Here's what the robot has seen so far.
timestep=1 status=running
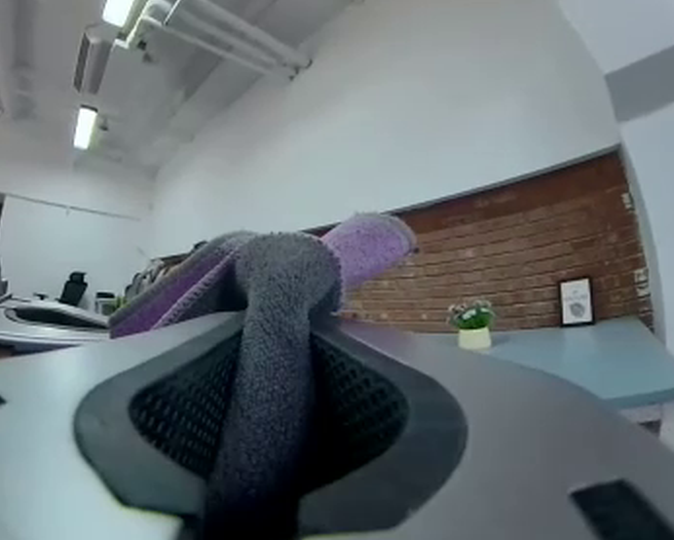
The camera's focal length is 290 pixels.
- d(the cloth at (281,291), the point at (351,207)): 177 centimetres
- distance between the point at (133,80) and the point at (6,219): 335 centimetres
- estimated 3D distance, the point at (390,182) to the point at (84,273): 450 centimetres
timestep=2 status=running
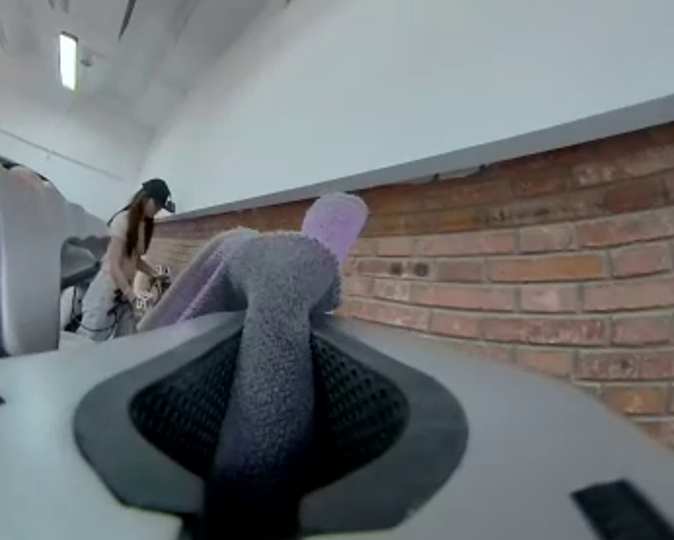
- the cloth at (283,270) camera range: 10 centimetres
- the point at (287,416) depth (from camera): 9 centimetres
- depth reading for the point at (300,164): 94 centimetres
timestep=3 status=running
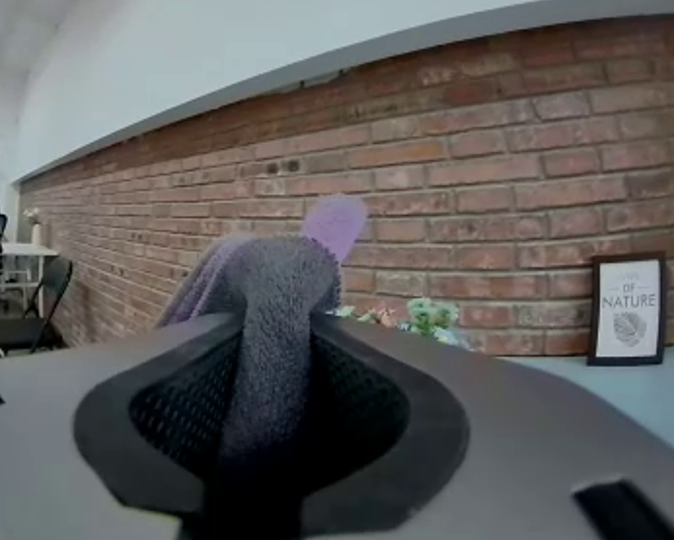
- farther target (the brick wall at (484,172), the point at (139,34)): the point at (139,34)
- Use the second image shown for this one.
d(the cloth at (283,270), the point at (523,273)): 63 centimetres
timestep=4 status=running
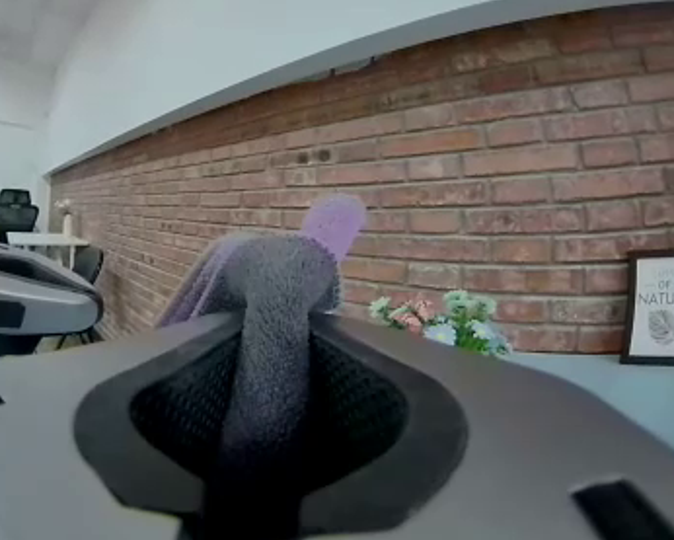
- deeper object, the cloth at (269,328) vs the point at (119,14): the point at (119,14)
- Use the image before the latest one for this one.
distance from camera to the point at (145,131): 99 centimetres
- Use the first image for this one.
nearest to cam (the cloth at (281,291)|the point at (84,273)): the cloth at (281,291)
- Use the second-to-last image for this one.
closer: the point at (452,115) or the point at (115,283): the point at (452,115)
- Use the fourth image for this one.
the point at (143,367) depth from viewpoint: 7 centimetres
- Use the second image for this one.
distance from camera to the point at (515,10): 47 centimetres
